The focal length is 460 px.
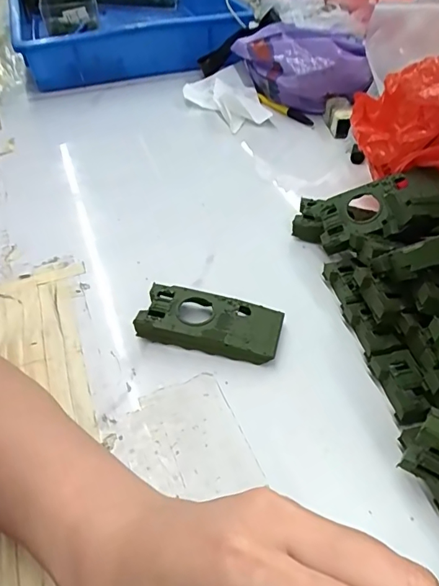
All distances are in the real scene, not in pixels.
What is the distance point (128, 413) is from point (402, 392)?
7.06 inches

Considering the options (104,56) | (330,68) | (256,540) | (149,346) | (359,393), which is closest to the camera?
(256,540)

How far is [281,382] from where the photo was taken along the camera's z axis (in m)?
0.33

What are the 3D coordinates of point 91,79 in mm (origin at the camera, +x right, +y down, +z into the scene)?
(-186, -310, 673)

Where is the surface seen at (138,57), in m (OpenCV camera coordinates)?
(-0.119, -0.346, 0.682)

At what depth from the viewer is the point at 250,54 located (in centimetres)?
62.5

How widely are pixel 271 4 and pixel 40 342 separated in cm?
52.2

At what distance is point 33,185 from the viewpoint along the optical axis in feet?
1.73

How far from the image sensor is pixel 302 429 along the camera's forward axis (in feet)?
0.98

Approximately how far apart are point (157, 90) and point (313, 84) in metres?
0.26

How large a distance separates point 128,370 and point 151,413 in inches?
1.66

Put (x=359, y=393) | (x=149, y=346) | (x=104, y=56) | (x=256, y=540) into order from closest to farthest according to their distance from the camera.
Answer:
(x=256, y=540), (x=359, y=393), (x=149, y=346), (x=104, y=56)

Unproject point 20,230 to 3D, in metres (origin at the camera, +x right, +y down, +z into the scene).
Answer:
(-0.211, -0.066, 0.493)

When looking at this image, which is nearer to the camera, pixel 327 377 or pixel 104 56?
pixel 327 377

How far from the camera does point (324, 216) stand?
1.318 ft

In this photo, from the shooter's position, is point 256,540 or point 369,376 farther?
point 369,376

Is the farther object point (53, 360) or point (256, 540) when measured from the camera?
point (53, 360)

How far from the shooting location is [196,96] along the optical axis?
65.4 centimetres

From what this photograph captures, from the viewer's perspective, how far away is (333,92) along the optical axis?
59.2 centimetres

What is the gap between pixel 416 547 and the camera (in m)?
0.25

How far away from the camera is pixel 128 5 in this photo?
0.90 meters

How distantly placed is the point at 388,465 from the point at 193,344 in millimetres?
151

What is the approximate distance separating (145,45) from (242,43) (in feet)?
0.48
